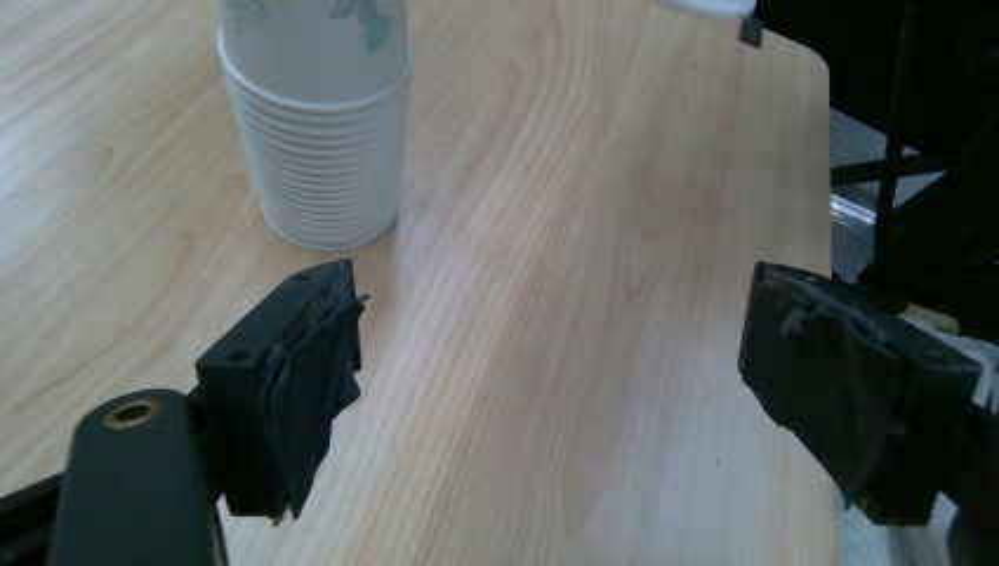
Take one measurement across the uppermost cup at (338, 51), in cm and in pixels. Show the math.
True span: about 6.3 cm
Opposite edges: (225, 51), (406, 51)
Apparent span = 406 - 225 = 181 px
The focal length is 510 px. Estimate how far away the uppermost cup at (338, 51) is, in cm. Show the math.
Depth = focal length * true span / apparent span = 510 * 6.3 / 181 = 17.8 cm
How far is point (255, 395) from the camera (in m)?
0.068
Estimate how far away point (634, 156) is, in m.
0.350
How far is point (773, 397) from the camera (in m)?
0.079
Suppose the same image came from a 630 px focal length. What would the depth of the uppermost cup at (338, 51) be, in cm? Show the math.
Depth = focal length * true span / apparent span = 630 * 6.3 / 181 = 21.9 cm
